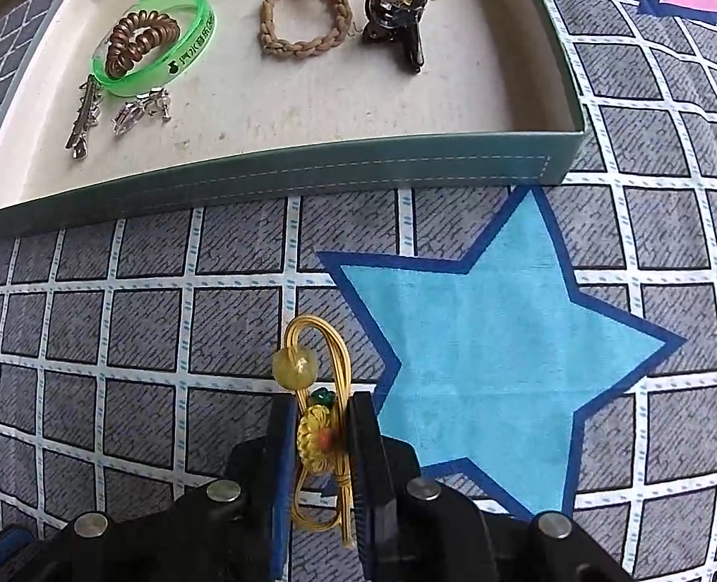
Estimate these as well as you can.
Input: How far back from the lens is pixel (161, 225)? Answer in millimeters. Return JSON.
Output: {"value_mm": 174}
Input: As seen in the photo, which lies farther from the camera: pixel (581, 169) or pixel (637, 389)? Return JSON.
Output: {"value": "pixel (581, 169)"}
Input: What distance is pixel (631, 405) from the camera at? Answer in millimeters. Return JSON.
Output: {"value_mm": 128}
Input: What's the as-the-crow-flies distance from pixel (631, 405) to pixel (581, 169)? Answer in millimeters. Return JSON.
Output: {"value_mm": 90}
